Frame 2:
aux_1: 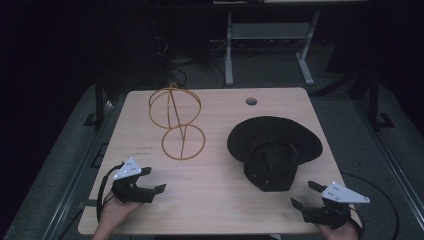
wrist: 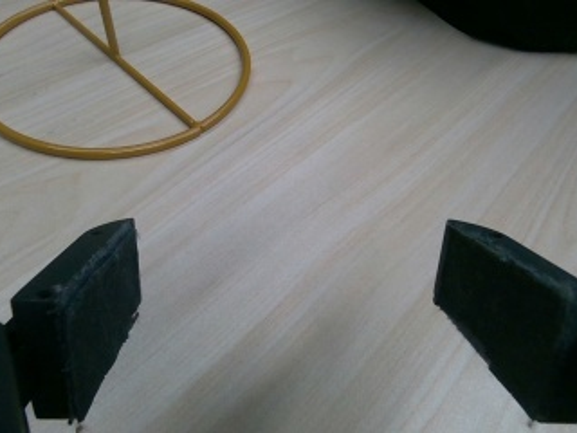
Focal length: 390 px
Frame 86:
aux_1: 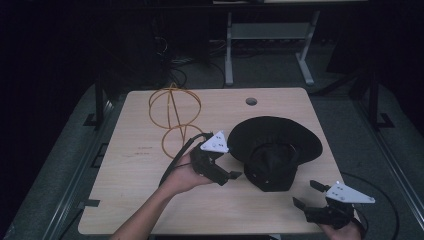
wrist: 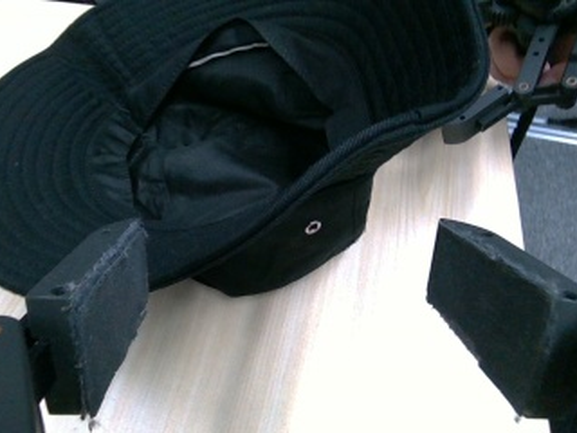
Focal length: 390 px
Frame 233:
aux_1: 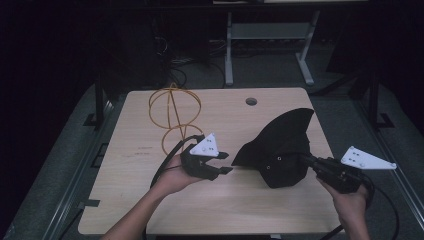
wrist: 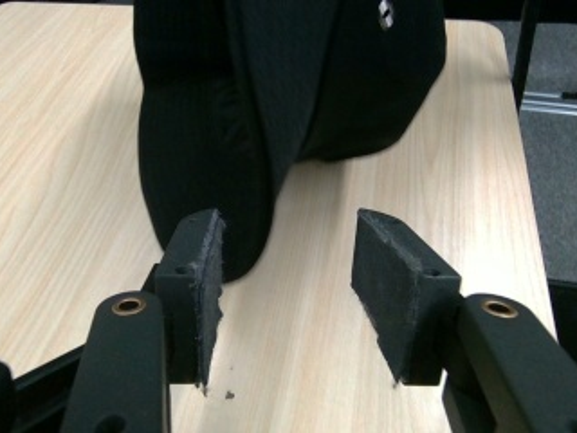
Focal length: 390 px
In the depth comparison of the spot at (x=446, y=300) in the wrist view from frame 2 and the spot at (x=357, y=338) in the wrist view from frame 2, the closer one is the spot at (x=446, y=300) in the wrist view from frame 2.
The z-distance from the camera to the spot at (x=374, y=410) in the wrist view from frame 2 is 5 inches.
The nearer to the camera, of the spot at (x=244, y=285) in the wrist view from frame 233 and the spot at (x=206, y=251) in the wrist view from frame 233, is the spot at (x=206, y=251) in the wrist view from frame 233.
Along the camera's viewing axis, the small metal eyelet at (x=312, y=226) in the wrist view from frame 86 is 8 inches out.
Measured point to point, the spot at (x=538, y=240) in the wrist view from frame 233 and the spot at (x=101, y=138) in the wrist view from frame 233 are 13 inches apart.
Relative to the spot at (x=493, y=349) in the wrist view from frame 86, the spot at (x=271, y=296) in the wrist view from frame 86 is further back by 6 inches.
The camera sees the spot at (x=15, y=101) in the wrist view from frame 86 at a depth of 9 inches.
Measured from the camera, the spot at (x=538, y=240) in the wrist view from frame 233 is 11 inches away.
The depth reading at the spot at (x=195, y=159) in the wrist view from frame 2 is 8 inches.
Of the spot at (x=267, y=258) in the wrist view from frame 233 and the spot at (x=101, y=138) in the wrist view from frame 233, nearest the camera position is the spot at (x=267, y=258) in the wrist view from frame 233.
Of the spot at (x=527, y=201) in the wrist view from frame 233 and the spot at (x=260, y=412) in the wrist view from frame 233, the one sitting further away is the spot at (x=527, y=201) in the wrist view from frame 233.
